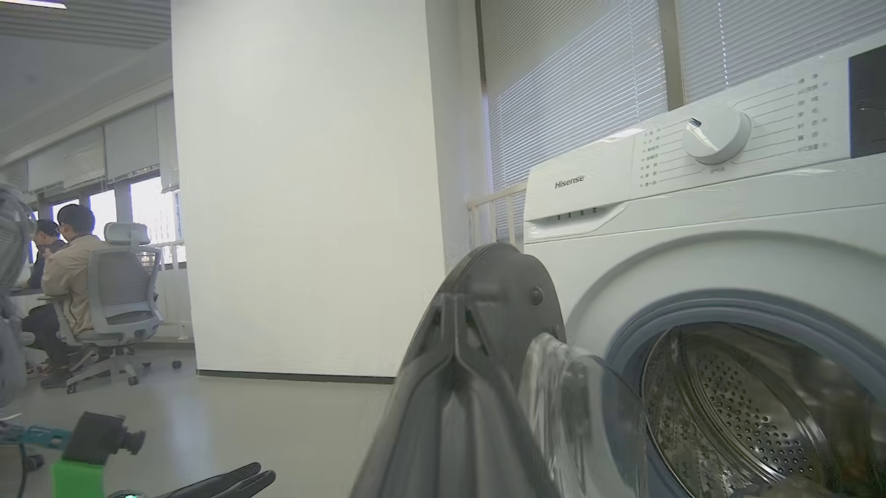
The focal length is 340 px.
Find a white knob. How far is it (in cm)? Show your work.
Position in the image: (718, 126)
Endpoints: (716, 108), (716, 163)
Size in pixels = 163 - 108 = 55 px
Actual size ~ 5.0 cm
Depth = focal length * actual size / size in pixels = 340 * 5.0 / 55 = 30.9 cm
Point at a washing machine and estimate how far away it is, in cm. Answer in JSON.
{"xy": [706, 222], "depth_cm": 31.9}
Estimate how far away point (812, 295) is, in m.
0.26
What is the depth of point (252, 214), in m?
1.87
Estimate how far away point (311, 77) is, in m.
1.68
